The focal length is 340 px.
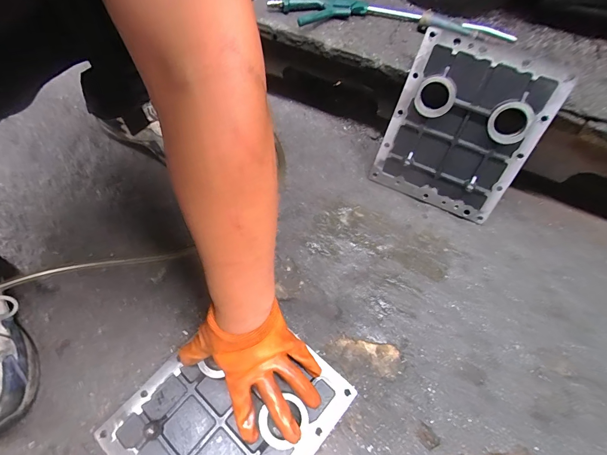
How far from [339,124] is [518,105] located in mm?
305

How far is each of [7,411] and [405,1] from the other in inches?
34.13

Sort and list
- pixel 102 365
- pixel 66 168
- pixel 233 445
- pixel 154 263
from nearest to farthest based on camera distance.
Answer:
pixel 233 445 → pixel 102 365 → pixel 154 263 → pixel 66 168

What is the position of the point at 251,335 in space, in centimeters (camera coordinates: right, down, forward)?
(-5.6, 11.5, 36.5)

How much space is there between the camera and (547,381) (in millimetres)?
482

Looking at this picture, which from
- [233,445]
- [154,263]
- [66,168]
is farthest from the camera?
[66,168]

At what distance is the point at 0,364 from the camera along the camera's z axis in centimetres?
42.2

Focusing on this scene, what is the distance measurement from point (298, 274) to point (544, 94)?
46.9 cm

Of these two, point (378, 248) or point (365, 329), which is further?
point (378, 248)

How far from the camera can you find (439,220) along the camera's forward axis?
2.016ft

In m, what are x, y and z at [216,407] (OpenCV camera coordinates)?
(-0.110, 0.228, 0.434)

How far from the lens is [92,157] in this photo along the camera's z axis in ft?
2.160

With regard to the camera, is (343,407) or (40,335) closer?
(343,407)

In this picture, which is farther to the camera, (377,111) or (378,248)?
(377,111)

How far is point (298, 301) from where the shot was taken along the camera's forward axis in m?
0.526

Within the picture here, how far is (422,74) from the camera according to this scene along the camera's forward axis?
54.9 centimetres

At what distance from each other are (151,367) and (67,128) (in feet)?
1.712

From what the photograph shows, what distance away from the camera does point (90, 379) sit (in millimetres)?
458

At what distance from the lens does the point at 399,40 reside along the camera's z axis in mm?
584

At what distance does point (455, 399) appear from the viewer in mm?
464

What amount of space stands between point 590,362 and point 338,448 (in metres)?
0.408

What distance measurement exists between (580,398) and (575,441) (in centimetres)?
5.8

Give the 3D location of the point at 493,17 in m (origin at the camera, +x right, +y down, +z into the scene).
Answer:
(0.359, -0.396, 0.648)
